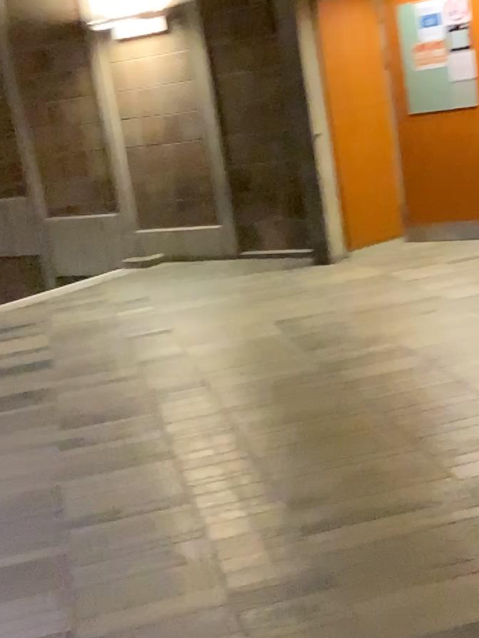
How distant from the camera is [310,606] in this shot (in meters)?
3.13

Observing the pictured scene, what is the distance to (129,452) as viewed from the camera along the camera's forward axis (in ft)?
15.5

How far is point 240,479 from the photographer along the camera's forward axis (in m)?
4.20

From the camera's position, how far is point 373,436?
14.5 feet

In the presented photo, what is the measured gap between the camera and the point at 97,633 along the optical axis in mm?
3193
